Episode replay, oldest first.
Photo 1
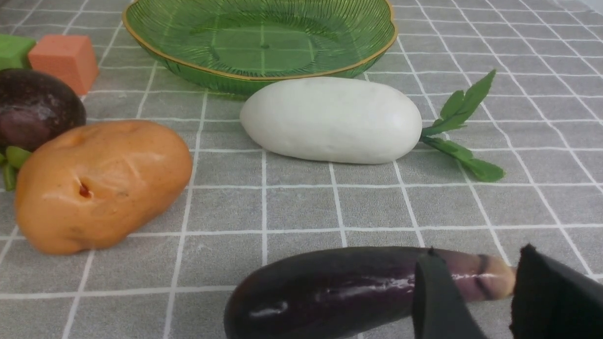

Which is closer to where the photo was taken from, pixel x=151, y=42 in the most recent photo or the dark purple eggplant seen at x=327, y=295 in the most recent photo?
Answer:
the dark purple eggplant seen at x=327, y=295 in the most recent photo
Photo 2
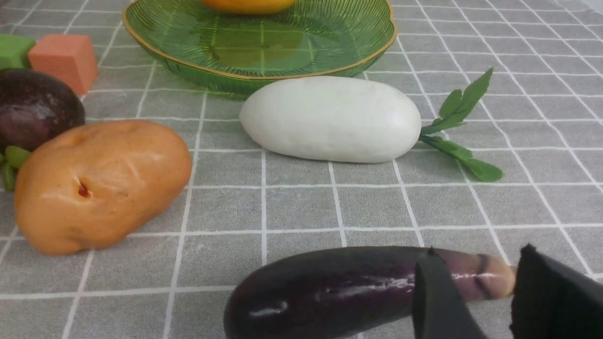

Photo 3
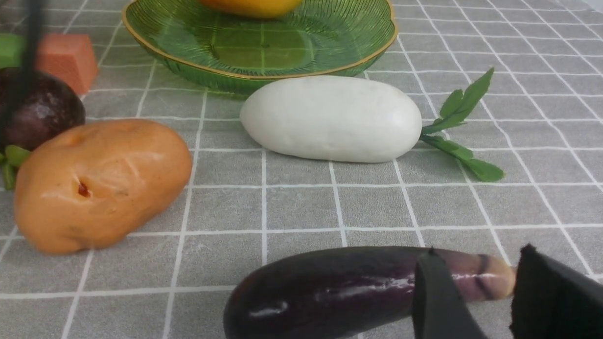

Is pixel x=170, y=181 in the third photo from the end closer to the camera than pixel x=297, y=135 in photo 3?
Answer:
yes
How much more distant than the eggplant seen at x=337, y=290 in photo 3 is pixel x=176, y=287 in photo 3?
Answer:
around 45mm
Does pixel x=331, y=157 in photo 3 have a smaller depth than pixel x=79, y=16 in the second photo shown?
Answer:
yes
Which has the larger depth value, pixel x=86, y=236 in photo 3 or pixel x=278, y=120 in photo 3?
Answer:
pixel x=278, y=120 in photo 3
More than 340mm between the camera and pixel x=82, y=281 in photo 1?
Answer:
no
